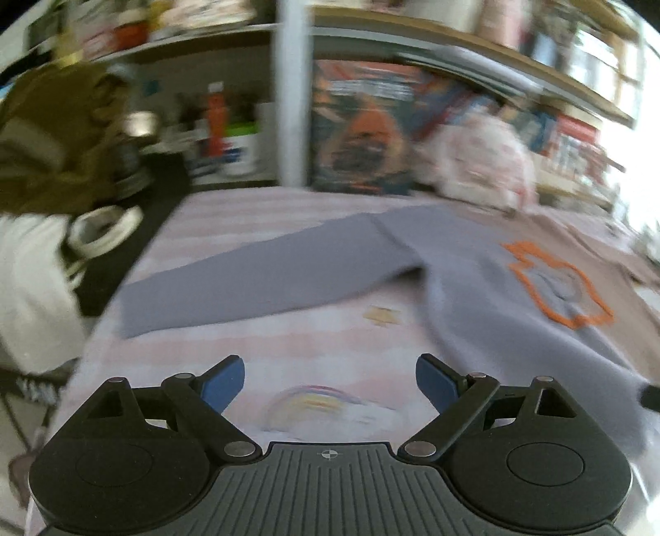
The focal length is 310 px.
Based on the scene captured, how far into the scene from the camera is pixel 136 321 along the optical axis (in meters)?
0.237

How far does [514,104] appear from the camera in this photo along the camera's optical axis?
53.4 cm

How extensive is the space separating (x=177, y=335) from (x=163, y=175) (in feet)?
1.032

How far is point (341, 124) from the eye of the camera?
1.472 ft

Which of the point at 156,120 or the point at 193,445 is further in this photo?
the point at 156,120

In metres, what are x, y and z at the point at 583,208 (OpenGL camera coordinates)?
(0.682, 0.206, -0.608)

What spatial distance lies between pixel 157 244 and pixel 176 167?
194mm

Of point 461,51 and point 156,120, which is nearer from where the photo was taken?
point 461,51

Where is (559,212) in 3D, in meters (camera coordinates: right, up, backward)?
(0.538, 0.171, -0.568)

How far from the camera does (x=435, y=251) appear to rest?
0.336 meters

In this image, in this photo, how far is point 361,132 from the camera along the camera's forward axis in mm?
451

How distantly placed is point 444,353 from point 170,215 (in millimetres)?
411

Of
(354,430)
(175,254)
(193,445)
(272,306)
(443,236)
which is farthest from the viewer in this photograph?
(443,236)

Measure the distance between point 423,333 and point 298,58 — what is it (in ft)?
1.432

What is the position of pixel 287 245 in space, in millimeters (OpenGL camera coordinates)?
(-50, 43, -345)

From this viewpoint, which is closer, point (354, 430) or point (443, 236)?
point (354, 430)

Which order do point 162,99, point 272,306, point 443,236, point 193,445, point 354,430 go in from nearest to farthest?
point 193,445 < point 354,430 < point 272,306 < point 443,236 < point 162,99

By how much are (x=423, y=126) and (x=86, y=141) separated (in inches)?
23.71

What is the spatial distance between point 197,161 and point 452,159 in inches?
19.42

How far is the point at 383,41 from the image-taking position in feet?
1.559

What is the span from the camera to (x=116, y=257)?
285mm

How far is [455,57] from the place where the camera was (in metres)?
0.396

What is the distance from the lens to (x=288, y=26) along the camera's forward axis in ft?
1.143
